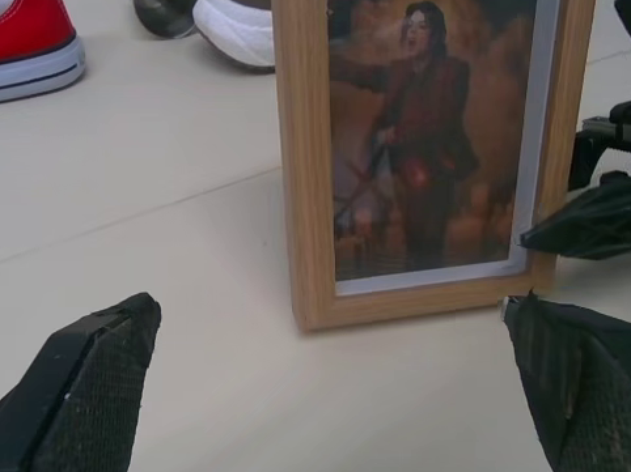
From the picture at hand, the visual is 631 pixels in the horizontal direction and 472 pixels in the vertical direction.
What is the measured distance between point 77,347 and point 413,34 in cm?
15.5

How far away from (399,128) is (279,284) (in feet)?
0.313

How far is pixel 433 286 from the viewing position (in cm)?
22.2

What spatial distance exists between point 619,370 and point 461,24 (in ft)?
0.484

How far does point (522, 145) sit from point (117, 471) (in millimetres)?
185

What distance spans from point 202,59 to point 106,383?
41.9 cm

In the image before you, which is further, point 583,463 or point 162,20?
point 162,20

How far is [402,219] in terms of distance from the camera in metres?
0.209

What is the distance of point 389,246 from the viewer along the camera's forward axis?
0.213 meters

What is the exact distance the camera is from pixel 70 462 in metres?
0.062

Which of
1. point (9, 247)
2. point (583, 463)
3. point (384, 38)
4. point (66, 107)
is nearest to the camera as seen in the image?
point (583, 463)

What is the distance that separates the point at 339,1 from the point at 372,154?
54mm

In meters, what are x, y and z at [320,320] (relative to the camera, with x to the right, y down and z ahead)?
(0.002, 0.035, 0.213)

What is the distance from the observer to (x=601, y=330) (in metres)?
0.075

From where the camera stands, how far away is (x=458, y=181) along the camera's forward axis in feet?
0.681

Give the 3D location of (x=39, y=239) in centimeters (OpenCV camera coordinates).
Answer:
(-14.9, 0.2, 27.1)

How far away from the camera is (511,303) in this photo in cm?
10.2

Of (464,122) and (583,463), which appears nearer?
(583,463)

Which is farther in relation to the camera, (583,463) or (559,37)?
(559,37)

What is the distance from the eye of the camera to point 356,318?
0.218 meters

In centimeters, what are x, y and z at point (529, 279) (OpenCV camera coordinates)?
(9.3, 1.9, 23.0)

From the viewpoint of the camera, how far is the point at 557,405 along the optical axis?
83 millimetres

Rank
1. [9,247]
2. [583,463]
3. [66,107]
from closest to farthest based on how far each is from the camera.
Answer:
1. [583,463]
2. [9,247]
3. [66,107]
